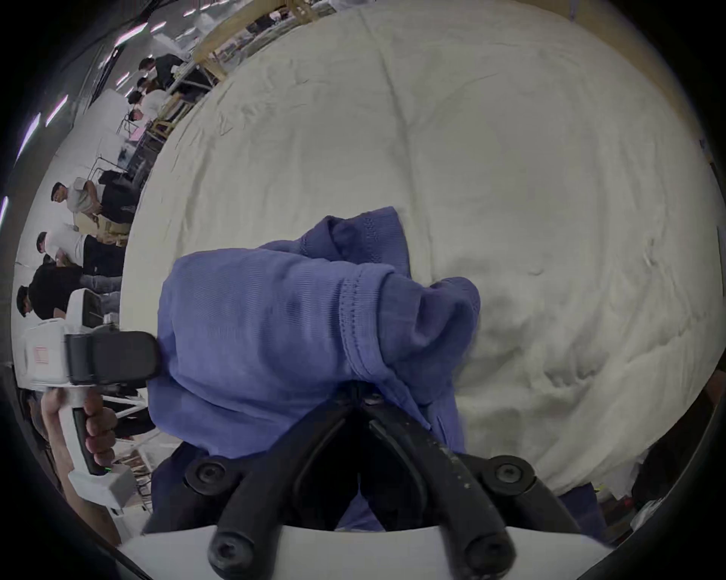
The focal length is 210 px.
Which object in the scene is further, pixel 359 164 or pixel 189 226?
pixel 189 226

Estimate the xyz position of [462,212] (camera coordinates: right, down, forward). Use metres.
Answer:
(0.053, -0.042, 0.102)

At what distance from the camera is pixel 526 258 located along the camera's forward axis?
0.288 feet

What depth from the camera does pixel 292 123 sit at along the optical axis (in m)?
0.16

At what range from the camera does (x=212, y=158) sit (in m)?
0.22

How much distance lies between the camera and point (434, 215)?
0.353 feet

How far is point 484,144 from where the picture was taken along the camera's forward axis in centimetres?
9.9

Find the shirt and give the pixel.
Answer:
(255, 334)

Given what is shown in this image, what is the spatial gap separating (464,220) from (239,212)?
0.18m

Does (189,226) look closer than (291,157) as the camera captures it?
No

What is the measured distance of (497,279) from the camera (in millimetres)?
94

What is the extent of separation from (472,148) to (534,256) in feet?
0.24

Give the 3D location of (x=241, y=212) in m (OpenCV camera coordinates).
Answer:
(-0.111, -0.072, 0.168)

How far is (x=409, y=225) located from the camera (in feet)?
0.37

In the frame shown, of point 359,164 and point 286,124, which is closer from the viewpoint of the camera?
point 359,164

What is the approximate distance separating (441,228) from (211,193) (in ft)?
0.85

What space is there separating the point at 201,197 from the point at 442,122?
28.4 cm

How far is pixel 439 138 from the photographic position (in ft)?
0.36
